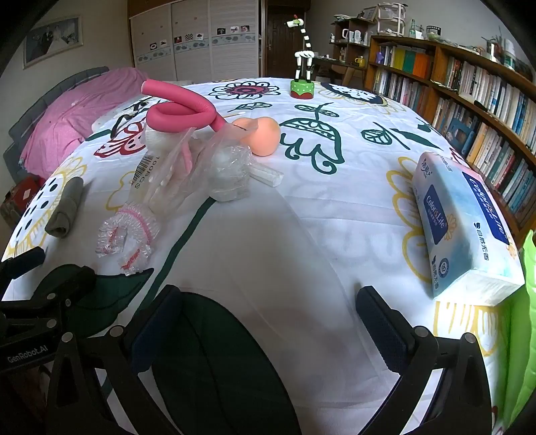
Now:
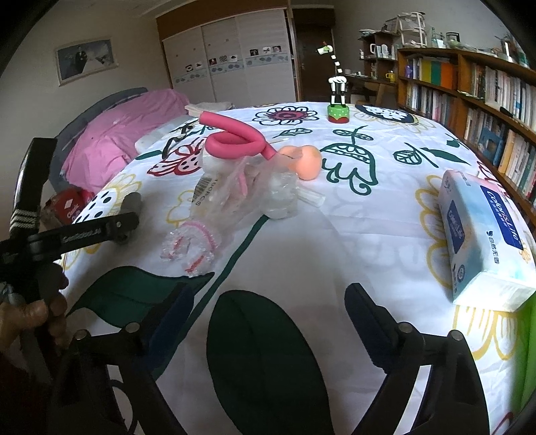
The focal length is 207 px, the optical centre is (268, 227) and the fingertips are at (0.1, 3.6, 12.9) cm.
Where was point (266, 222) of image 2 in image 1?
[212, 205]
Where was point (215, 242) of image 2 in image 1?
[151, 232]
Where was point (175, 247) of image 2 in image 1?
[110, 239]
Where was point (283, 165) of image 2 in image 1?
[234, 137]
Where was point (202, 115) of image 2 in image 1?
[147, 84]
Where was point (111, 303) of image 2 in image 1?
[54, 309]
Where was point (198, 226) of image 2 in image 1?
[132, 213]
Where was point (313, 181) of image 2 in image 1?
[270, 157]
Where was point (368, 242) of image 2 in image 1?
[335, 228]
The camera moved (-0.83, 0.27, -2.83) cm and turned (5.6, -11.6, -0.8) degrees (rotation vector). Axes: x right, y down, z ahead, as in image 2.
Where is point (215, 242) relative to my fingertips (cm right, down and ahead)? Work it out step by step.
In image 1: (151, 232)
Lens distortion: too large to triangulate
Estimated depth: about 16.3 cm
Right of the camera: about -4.3 cm
Down from the camera: about 1.3 cm
Offset = (right, down, depth) - fingertips = (-4.3, 1.3, 16.3) - (0.1, 3.6, 12.9) = (-4.4, -2.3, 3.4) cm
Is that point where the fingertips would close? no
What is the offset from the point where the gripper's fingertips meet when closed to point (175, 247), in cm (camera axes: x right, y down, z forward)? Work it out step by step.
In image 1: (110, 239)
Lens distortion: too large to triangulate
Estimated depth: about 16.5 cm
Right of the camera: about -8.0 cm
Down from the camera: about 1.8 cm
Offset = (right, down, depth) - fingertips = (-8.0, 1.8, 16.5) - (0.1, 3.6, 12.9) = (-8.1, -1.8, 3.6) cm
Is that point where the fingertips would close? no
